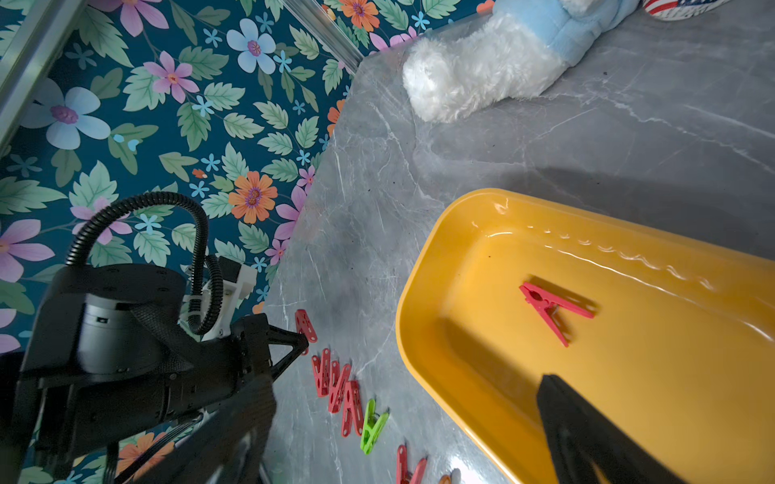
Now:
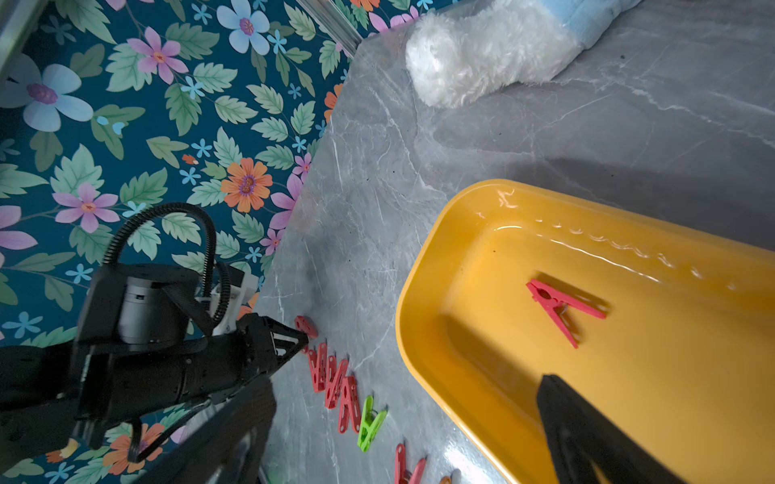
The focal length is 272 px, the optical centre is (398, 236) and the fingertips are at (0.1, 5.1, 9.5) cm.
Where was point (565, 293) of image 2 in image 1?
[556, 295]
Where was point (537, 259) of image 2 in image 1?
[529, 263]
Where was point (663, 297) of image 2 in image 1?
[646, 297]
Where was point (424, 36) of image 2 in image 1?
[419, 59]
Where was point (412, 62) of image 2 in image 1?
[408, 82]
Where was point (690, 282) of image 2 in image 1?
[670, 281]
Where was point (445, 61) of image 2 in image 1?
[439, 81]
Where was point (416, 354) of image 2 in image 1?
[416, 356]
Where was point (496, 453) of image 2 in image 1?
[496, 452]
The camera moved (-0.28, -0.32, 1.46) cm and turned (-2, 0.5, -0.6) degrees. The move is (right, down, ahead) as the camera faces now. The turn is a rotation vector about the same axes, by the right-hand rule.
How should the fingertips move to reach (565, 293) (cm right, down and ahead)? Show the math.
In image 1: (556, 295)
Lens distortion: small
Corrected for the turn = (556, 295) rotated by (2, -0.5, 0.6) degrees = (551, 286)
Disparity in x = 551 − 565 = -14 px
Pixels from centre = 551 − 398 = 153 px
Depth = (focal length × move right − pixels from centre × move ahead) / disparity = (272 × (-0.28) − 153 × 1.46) / (-14) = (-76.16 − 223.38) / (-14) = -299.54 / (-14) = 21.4 cm
Right of the camera ≈ 13.1 cm
Down from the camera ≈ 4.3 cm
From the fingertips = (right, down, depth) − fingertips = (13.1, 4.3, 21.4) − (0.1, 5.1, 9.5) = (13.0, -0.8, 11.9) cm
If I closed now, would that point be between the fingertips? no
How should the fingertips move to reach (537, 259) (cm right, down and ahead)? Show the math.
In image 1: (529, 263)
Lens distortion: small, but non-square pixels can throw off triangulation
Estimated depth ≈ 24.1 cm
Right of the camera = (x − centre x) × depth / focal length = (537 − 398) × 24.1 / 272 = 12.3 cm
Down from the camera = (y − centre y) × depth / focal length = (259 − 236) × 24.1 / 272 = 2.0 cm
From the fingertips = (right, down, depth) − fingertips = (12.3, 2.0, 24.1) − (0.1, 5.1, 9.5) = (12.2, -3.1, 14.6) cm
If I closed now, would that point be between the fingertips? no
